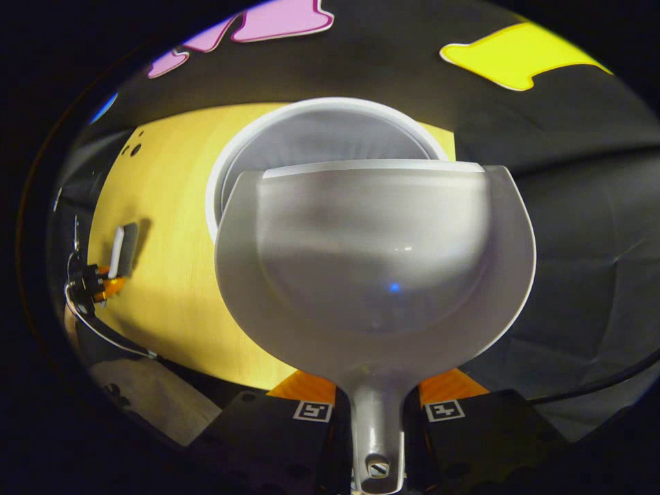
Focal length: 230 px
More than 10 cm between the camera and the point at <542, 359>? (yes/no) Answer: yes
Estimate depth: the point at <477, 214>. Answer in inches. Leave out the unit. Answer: 5.4
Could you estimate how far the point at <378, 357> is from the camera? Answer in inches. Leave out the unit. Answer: 4.5
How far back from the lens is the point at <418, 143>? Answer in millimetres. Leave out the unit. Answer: 205
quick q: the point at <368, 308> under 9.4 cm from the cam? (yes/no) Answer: no
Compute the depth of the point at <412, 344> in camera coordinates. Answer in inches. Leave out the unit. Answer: 4.8
